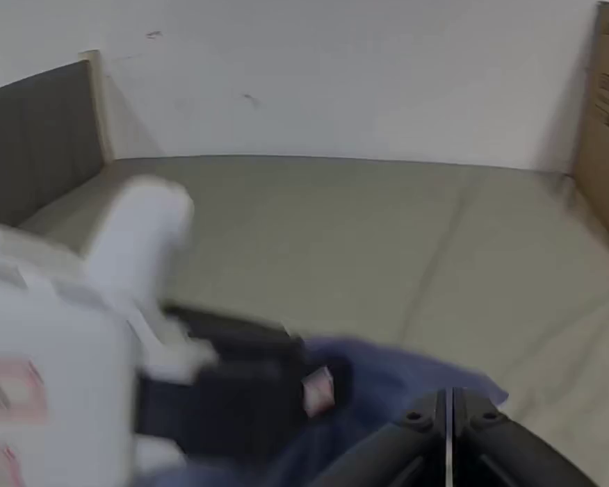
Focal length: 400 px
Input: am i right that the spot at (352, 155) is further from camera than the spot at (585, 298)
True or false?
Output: true
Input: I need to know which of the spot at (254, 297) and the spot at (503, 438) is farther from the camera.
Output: spot at (254, 297)
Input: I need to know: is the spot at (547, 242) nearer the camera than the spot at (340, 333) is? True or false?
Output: false
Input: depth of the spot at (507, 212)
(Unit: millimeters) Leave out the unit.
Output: 741
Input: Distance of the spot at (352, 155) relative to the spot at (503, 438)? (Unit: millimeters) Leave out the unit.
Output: 1075
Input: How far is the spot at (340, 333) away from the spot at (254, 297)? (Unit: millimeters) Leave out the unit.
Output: 154
